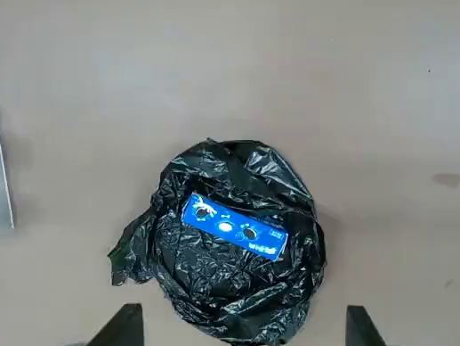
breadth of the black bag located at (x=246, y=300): 33 centimetres
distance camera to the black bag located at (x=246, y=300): 65 centimetres
